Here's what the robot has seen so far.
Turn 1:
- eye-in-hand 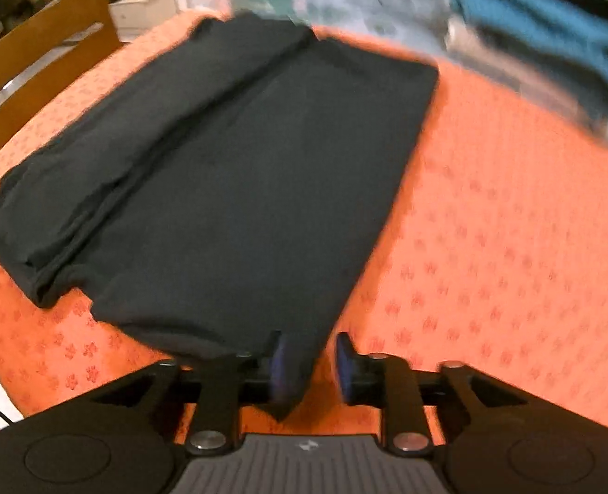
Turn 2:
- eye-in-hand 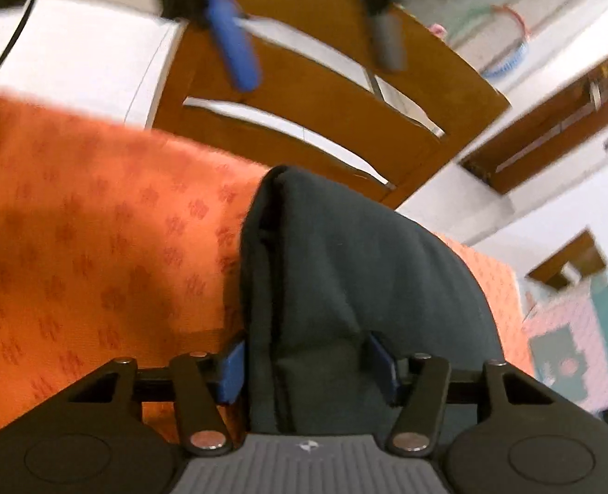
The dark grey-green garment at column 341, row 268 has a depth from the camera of 14.9cm.
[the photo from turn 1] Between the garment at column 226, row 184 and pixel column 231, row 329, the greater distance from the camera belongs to the garment at column 226, row 184.
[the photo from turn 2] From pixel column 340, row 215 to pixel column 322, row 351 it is 6.1cm.
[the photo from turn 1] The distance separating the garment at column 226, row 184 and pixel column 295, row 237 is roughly 7.7cm.
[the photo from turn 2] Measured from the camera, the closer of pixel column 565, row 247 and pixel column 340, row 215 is pixel column 340, row 215.
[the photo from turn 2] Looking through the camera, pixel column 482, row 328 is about 17.6cm away.
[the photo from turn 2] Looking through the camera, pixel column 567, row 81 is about 187.6cm away.
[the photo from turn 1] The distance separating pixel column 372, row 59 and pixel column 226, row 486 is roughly 43.9cm.
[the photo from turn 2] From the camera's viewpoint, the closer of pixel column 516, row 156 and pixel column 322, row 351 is pixel column 322, row 351.
